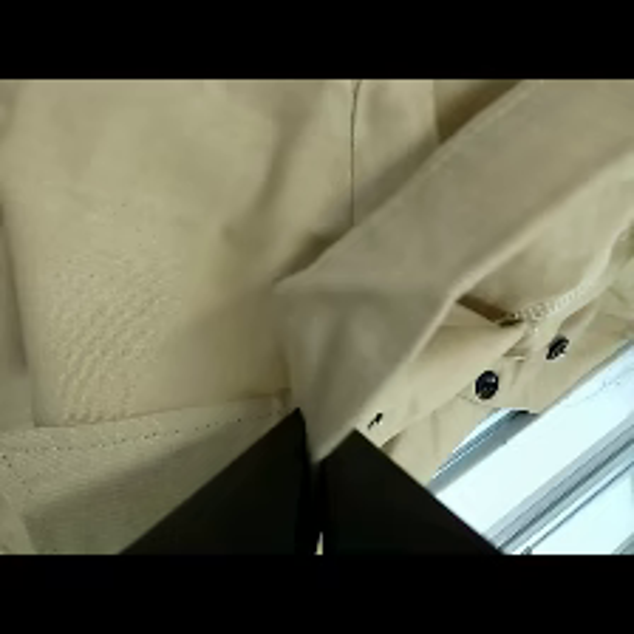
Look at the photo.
point (499,423) distance from lens: 46.0 centimeters
distance from camera to point (406,527): 12.3 centimeters
depth at point (525,440): 47.3 centimeters
point (400,530) compared to point (567,533), nearer: point (400,530)
